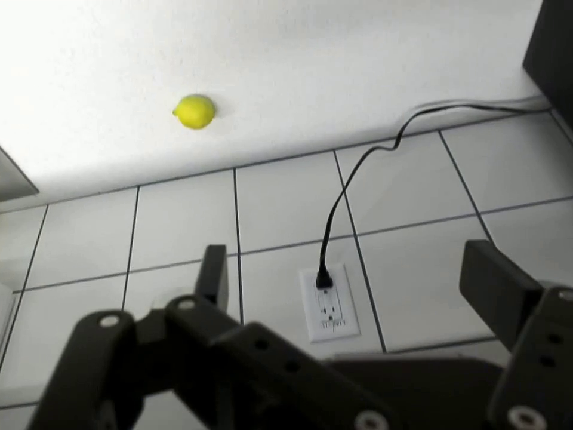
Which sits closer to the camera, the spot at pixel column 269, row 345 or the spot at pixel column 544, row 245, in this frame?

the spot at pixel column 269, row 345

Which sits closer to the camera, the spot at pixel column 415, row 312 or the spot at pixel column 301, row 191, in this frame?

the spot at pixel column 415, row 312

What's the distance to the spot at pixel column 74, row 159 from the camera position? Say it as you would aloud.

thirty-two inches

